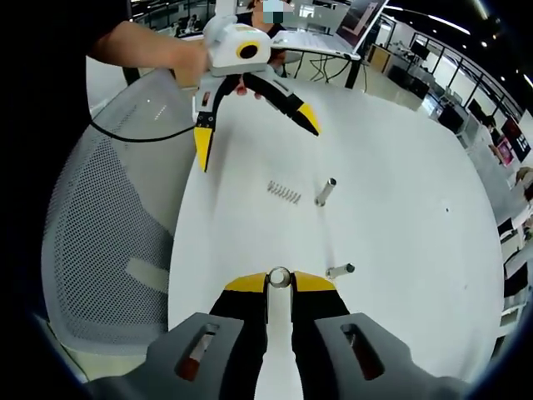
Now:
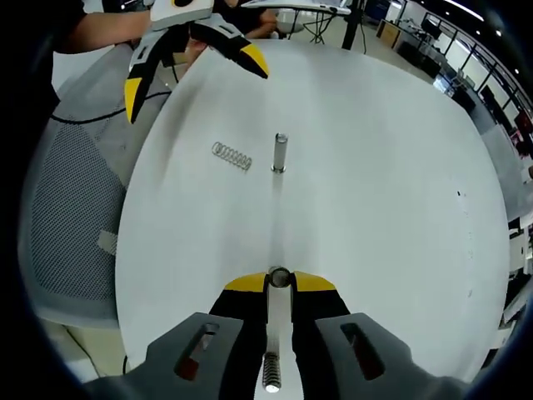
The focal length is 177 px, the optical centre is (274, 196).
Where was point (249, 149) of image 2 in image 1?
[294, 185]
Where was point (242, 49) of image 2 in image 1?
[299, 109]
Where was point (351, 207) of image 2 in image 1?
[370, 230]
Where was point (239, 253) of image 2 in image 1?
[298, 268]
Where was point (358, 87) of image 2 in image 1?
[366, 130]
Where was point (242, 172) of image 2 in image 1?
[293, 206]
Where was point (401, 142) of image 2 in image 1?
[401, 176]
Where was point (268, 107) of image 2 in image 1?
[302, 150]
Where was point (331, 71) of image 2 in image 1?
[344, 114]
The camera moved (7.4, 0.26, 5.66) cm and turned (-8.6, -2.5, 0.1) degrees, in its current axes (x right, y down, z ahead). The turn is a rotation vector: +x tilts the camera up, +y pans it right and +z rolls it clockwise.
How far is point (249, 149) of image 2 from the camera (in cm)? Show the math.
In image 1: (294, 185)
Lens distortion: small
Corrected for the turn = (294, 185) rotated by (8.6, 2.5, -0.1) degrees = (302, 158)
Shift in x = 302 − 249 = 53 px
Pixels from centre = 302 − 274 = 28 px
Depth = (focal length × move right − pixels from centre × move ahead) ÷ shift = (177 × 7.4 − 28 × 5.66) ÷ 53 = (1309.8 − 158.48) ÷ 53 = 1151.32 ÷ 53 = 21.7 cm
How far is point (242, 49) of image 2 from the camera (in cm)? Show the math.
In image 1: (299, 109)
Lens distortion: too large to triangulate
Depth by eye ≈ 13.9 cm
